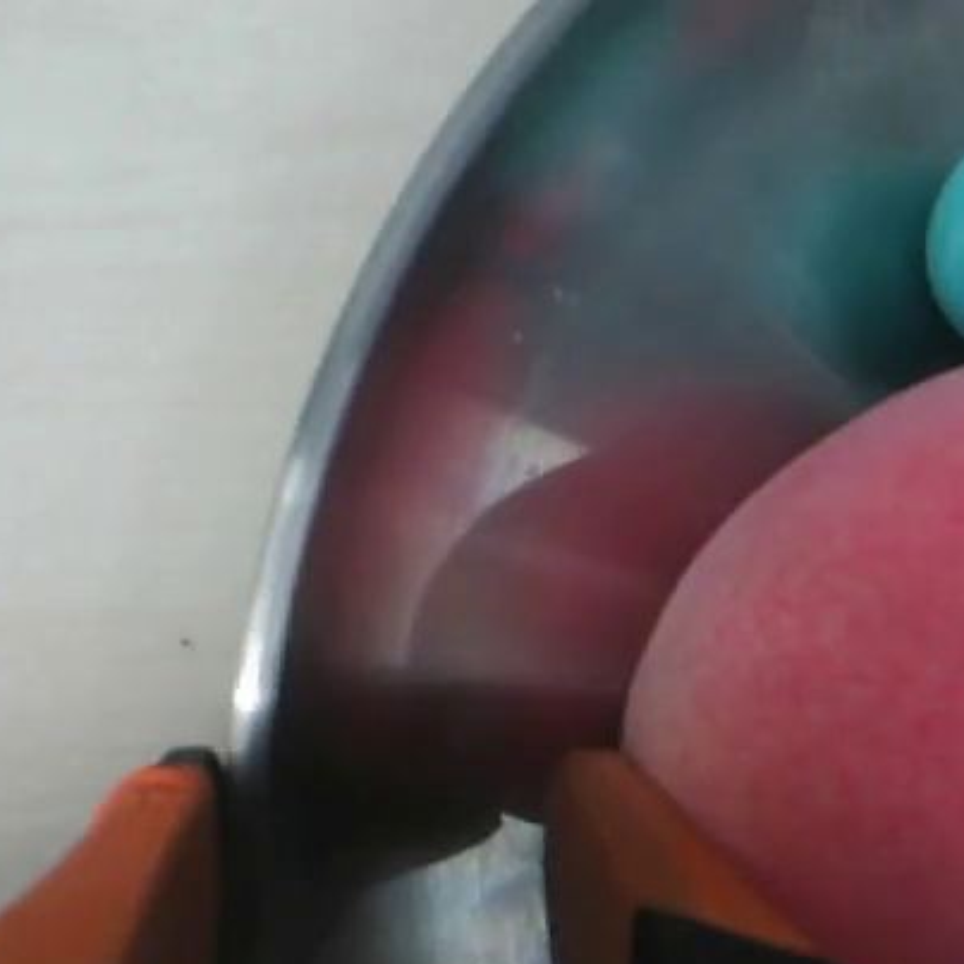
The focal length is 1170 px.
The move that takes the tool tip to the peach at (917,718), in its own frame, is 44 mm to the right, 20 mm up and 12 mm back.
